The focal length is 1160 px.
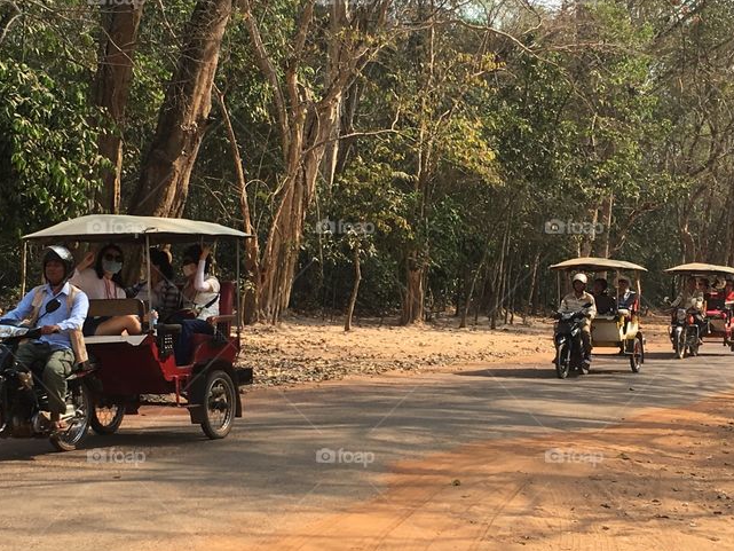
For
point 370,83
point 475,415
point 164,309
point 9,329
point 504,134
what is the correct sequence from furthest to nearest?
point 504,134 → point 370,83 → point 475,415 → point 164,309 → point 9,329

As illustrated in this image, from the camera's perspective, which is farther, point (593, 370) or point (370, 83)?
point (370, 83)

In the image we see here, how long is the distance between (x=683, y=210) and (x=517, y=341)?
69.8 feet

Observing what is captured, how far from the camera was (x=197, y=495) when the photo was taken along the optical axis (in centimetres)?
834

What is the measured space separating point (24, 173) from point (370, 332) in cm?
1195

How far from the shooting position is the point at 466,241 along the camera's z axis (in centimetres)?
3328

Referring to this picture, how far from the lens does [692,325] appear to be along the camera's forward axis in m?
24.4

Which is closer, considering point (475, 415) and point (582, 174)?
point (475, 415)

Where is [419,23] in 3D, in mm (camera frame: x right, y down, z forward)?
(1219, -5854, 27106)

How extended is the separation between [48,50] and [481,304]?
2169 cm

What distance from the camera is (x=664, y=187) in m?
38.0

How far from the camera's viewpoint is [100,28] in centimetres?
1957

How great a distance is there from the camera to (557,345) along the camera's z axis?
18.9 meters

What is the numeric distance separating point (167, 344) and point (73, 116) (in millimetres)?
8606

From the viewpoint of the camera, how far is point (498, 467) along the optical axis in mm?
10067

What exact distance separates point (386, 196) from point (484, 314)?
11248mm

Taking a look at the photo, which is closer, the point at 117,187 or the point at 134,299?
the point at 134,299

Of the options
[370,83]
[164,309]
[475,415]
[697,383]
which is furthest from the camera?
[370,83]

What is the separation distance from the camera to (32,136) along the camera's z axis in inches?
669

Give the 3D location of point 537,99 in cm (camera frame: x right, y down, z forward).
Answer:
(473, -489, 3246)

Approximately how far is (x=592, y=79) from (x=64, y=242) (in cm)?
2525

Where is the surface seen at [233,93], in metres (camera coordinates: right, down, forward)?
(-3.19, -4.33, 27.52)

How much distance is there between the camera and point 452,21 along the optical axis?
1043 inches
